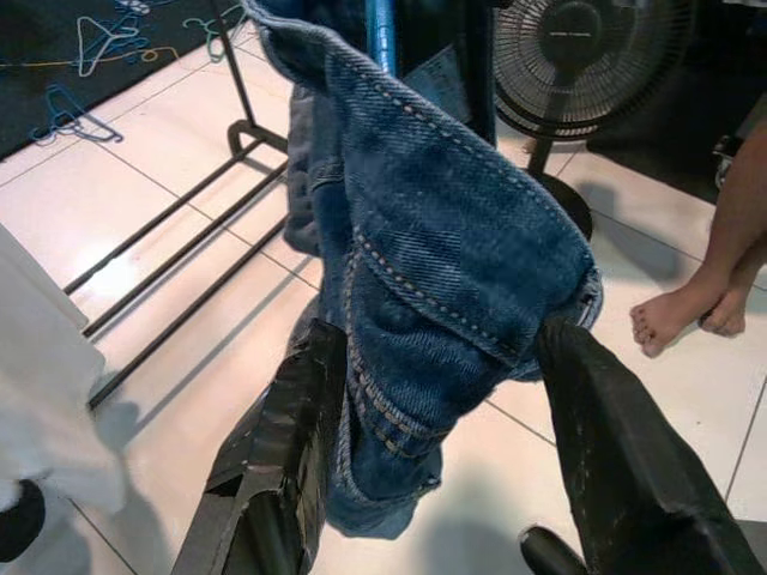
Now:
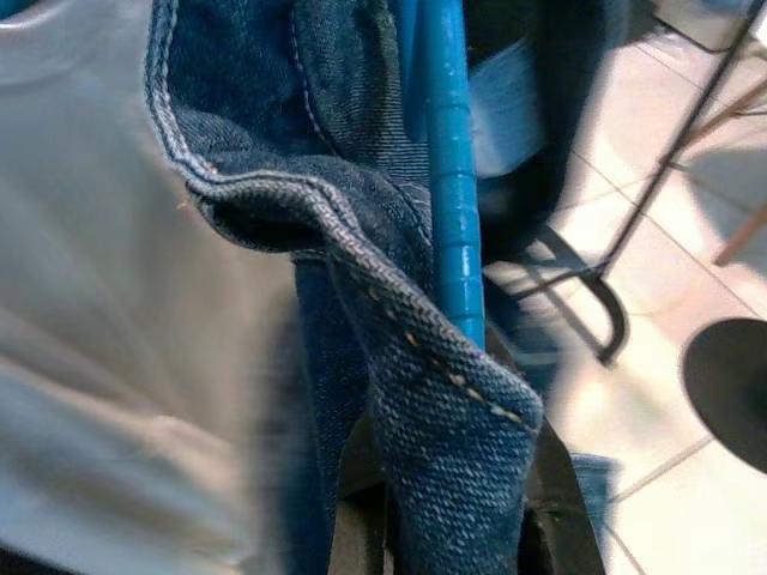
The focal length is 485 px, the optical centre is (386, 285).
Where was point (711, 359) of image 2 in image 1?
hidden
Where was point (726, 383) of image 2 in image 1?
hidden
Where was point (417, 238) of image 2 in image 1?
moved
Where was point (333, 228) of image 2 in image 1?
moved
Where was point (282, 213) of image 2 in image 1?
on the gripper
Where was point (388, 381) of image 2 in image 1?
on the gripper
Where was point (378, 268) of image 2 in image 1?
moved
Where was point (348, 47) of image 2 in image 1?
out of view
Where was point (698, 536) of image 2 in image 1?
hidden
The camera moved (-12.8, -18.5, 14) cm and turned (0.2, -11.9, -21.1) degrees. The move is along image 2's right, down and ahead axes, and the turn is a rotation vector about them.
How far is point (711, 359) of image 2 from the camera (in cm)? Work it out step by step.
Same point in image 1: hidden, so can't triangulate
Depth ≈ 88.1 cm
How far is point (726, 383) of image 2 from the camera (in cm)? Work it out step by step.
Same point in image 1: hidden, so can't triangulate
Depth ≈ 85.5 cm
